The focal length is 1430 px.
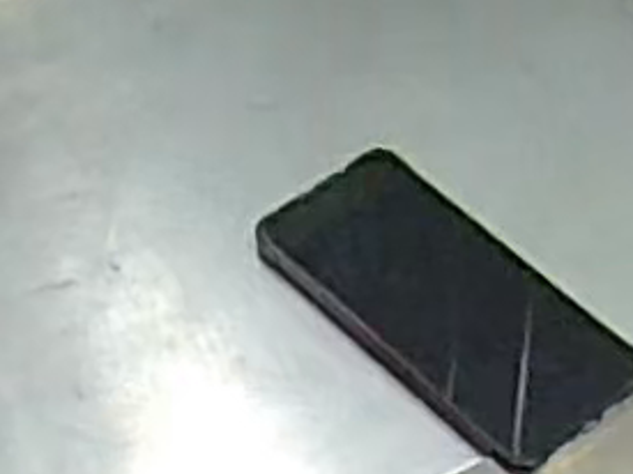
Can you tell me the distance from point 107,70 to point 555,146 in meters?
0.213

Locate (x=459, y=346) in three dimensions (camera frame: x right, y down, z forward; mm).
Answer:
(58, 44, 577)

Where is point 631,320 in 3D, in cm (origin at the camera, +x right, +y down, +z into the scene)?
(12.9, 3.4, 57.7)

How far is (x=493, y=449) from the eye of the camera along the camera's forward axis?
1.766 ft

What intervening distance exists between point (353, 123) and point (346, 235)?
0.258ft

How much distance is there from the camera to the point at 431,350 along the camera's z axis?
575mm

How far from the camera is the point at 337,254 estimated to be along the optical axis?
59.8 cm

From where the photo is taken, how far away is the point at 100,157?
646 mm

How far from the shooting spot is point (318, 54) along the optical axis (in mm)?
696

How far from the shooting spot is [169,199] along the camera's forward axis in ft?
2.062

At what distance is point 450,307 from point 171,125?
160 mm

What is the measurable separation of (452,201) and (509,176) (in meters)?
0.050

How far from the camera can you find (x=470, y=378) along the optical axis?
577 millimetres

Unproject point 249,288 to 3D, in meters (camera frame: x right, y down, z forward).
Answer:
(-0.027, 0.022, 0.596)

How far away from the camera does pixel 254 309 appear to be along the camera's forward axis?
0.590m

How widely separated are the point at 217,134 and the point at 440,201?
0.109 m

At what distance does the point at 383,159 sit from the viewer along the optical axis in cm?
63.1
